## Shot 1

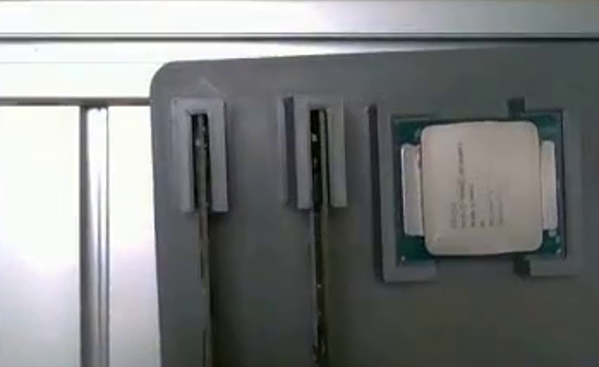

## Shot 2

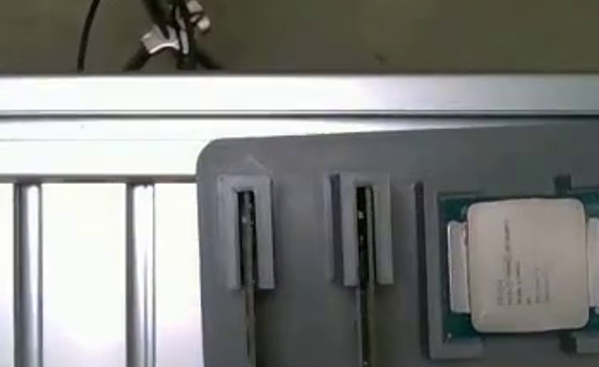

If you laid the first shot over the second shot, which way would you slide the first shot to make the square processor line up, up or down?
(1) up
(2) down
(2)
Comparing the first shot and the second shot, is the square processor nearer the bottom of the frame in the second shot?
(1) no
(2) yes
(2)
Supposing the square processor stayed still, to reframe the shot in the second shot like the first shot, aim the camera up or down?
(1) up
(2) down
(2)
